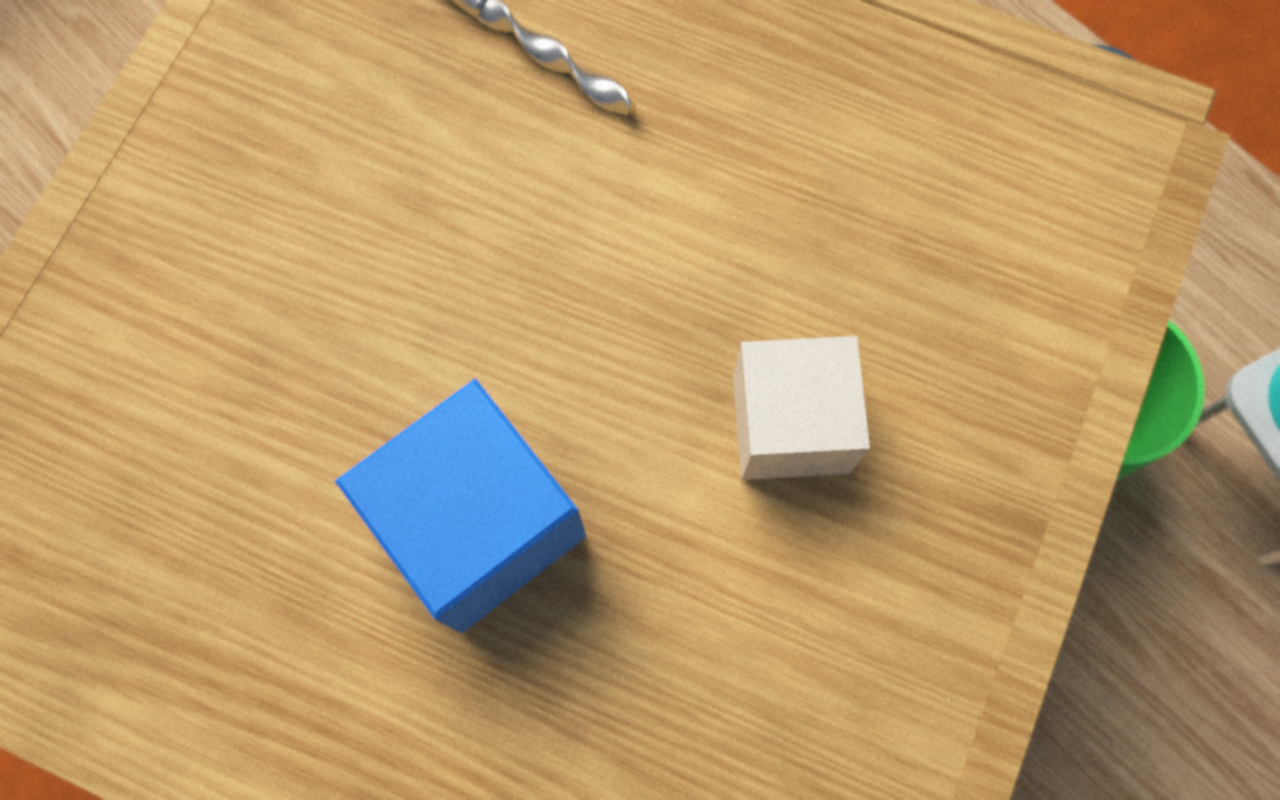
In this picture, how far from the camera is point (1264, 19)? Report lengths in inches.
Looking through the camera, point (1264, 19) is about 61.9 in away.
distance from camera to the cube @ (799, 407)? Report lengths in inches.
Looking through the camera, the cube @ (799, 407) is about 11.5 in away.
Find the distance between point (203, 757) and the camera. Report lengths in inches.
Point (203, 757) is at a depth of 11.7 in.
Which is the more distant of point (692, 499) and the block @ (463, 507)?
Of point (692, 499) and the block @ (463, 507), the more distant from the viewpoint is point (692, 499).
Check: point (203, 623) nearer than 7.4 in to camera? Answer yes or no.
no
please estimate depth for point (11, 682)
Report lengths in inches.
The range from the camera to point (11, 682) is 11.9 in.
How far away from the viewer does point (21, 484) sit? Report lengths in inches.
In this image, the depth of point (21, 484) is roughly 12.5 in.
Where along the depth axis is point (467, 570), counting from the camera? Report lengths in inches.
Seen from the camera, point (467, 570) lies at a depth of 10.6 in.
